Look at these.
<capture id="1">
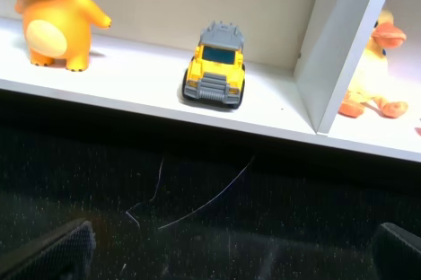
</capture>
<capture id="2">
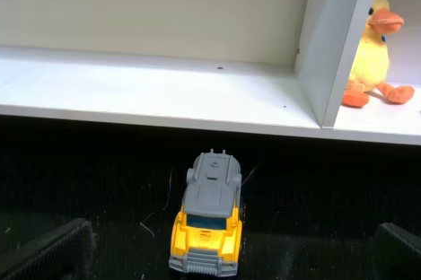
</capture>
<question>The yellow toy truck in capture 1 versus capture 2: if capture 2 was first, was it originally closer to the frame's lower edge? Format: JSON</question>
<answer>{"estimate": "yes"}</answer>
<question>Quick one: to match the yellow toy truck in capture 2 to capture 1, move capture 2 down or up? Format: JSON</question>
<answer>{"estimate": "up"}</answer>
